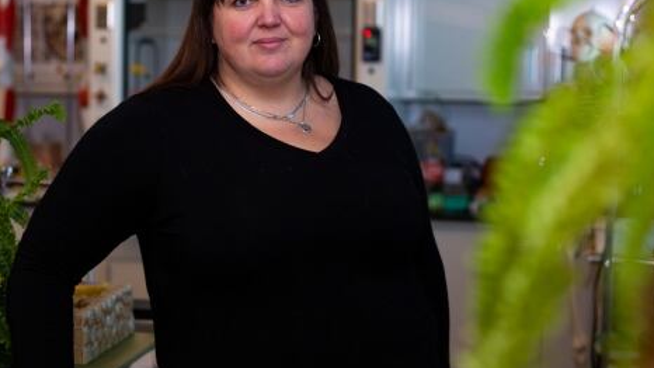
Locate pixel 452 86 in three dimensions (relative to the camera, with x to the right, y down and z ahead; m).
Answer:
(0.54, -0.42, 5.28)

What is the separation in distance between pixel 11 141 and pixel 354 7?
2.96 metres

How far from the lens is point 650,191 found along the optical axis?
55 cm

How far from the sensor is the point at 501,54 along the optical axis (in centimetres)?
59

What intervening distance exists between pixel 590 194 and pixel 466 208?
442 cm

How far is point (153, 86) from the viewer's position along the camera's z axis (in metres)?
1.79

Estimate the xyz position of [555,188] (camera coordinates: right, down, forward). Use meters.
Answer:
(0.10, 0.00, 0.53)

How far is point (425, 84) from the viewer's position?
5.29 meters

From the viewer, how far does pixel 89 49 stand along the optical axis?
4918 millimetres

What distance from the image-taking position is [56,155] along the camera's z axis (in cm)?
547

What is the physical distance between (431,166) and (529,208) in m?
4.62

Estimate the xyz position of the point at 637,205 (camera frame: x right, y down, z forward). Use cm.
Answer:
(14, 1, 56)

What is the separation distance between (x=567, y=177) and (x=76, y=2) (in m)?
5.03

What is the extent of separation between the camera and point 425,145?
213 inches

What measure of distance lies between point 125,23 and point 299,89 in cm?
318

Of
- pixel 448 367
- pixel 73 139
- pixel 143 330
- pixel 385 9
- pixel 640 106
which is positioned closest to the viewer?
pixel 640 106

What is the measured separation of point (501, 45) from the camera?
584 millimetres

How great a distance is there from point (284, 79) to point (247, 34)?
0.30 ft

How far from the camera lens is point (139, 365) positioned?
217 cm

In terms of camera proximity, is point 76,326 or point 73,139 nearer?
point 76,326

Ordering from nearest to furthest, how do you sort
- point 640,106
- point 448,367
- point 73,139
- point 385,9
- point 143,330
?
point 640,106
point 448,367
point 143,330
point 385,9
point 73,139

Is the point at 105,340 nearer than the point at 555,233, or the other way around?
the point at 555,233

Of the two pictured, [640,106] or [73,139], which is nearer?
[640,106]
